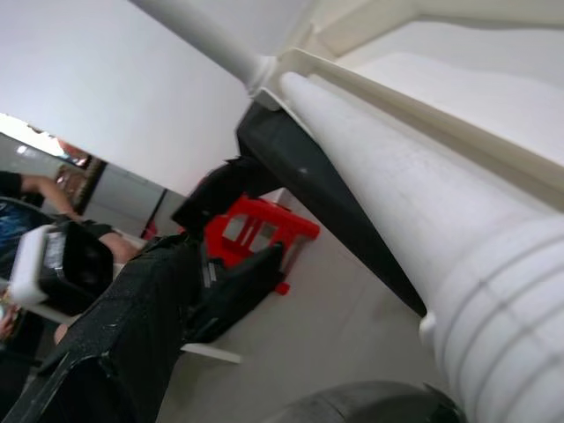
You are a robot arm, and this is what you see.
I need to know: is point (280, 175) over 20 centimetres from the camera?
yes

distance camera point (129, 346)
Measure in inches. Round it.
3

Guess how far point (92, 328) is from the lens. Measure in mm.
67

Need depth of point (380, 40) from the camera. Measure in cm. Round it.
29

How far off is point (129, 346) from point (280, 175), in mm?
312

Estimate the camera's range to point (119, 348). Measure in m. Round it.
0.06

